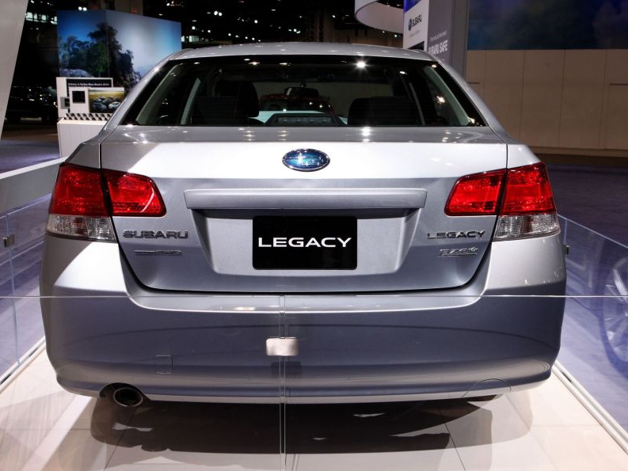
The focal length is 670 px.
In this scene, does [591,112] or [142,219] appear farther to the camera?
[591,112]

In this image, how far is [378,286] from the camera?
1.73m

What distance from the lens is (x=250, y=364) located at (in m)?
1.67

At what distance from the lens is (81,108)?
13.2 m

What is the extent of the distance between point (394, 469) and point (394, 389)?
35 centimetres

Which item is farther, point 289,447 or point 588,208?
point 588,208

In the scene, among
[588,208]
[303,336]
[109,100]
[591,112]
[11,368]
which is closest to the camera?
[303,336]

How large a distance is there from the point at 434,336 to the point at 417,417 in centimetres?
72

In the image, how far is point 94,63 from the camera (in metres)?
21.2

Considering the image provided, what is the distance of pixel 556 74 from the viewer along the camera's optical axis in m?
17.6

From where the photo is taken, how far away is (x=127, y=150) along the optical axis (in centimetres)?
176

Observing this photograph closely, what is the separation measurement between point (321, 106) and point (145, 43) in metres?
20.0

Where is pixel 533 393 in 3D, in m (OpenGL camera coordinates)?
(0.84, -0.60, -2.56)

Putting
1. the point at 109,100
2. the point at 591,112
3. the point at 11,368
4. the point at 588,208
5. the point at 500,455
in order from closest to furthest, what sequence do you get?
the point at 500,455
the point at 11,368
the point at 588,208
the point at 109,100
the point at 591,112

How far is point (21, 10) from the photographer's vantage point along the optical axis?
7.61ft

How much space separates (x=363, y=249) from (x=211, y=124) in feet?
2.56

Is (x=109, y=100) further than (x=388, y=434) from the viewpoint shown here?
Yes

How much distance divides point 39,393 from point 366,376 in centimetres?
110

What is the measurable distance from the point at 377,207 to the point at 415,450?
82 centimetres

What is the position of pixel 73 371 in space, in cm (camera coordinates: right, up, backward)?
(-63, -36, -177)

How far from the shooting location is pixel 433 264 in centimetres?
173

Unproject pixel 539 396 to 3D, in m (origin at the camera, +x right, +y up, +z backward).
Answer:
(0.85, -0.61, -2.53)

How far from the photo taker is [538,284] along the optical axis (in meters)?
1.76
